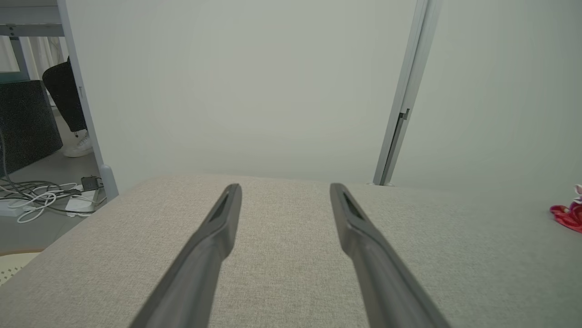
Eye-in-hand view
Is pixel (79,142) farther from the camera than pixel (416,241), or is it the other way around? Pixel (79,142) is deeper.
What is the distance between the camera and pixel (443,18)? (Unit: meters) Looks like 0.601 meters.
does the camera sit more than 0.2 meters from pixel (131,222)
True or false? True.
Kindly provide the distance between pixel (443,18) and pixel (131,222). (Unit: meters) It comes to 0.878 meters.
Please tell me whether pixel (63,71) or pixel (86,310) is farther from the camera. That would be pixel (63,71).
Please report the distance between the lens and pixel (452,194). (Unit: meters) It's 0.484 meters away.
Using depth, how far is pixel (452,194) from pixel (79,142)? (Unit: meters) Somewhere around 2.185 meters.
